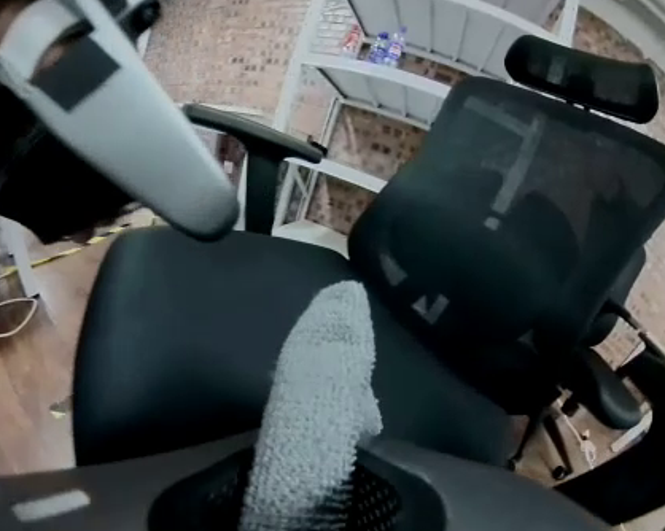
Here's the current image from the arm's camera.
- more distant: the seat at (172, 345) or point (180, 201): the seat at (172, 345)
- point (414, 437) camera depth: 172 millimetres
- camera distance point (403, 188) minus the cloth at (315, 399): 419 millimetres
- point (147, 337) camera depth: 152 millimetres
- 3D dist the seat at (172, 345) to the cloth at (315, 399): 152 millimetres
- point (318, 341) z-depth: 87 millimetres
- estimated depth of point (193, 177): 66 millimetres
